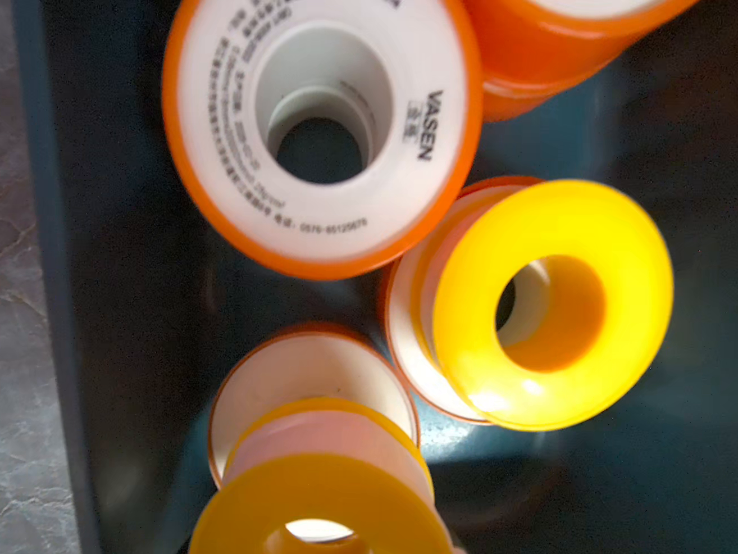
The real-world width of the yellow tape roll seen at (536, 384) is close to 0.056 meters.
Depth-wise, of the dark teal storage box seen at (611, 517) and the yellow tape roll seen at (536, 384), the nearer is the yellow tape roll.
